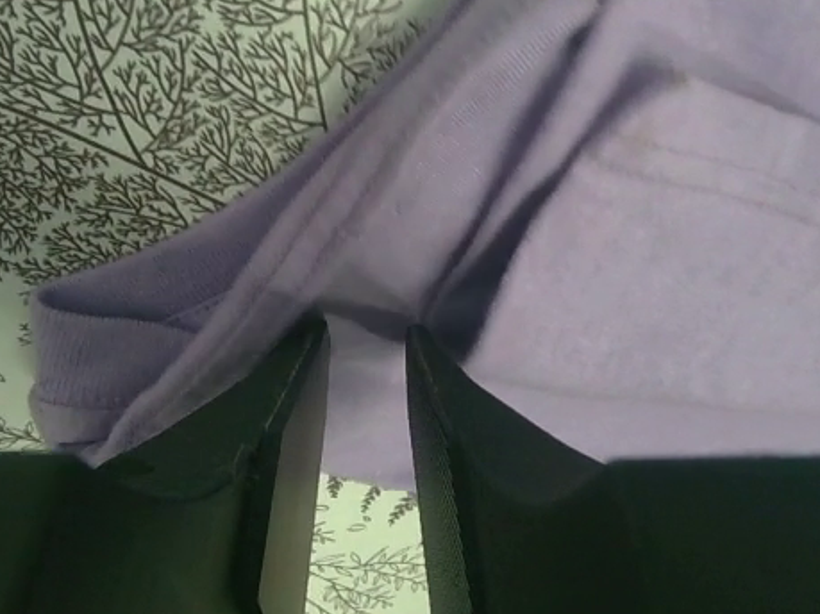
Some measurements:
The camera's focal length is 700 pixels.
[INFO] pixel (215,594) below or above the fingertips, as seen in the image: Below.
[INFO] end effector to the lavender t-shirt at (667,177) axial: 2.1 centimetres.
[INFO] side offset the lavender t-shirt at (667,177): Right 6.2 centimetres.
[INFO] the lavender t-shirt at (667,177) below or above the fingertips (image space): Above.
